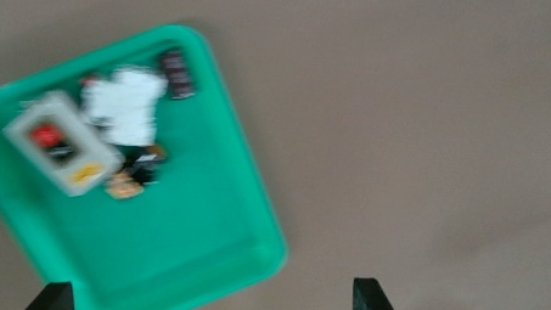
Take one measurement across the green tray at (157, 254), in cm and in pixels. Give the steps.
True size ≈ 26.6 cm
Edges: (11, 232), (244, 139)
Size in the image = √((244 - 11)² + (232 - 139)²) = 251 px
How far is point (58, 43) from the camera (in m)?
0.47
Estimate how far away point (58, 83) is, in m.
0.47
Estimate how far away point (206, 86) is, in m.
0.50
